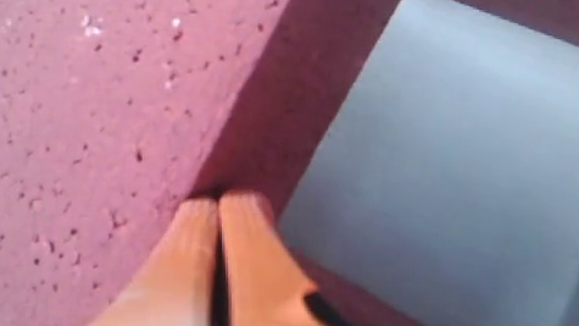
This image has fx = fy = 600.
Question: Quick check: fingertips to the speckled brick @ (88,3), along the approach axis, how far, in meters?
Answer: 0.023 meters

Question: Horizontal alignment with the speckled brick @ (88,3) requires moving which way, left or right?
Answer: left

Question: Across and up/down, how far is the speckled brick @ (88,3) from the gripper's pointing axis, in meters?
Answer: 0.028 meters to the left, 0.042 meters up

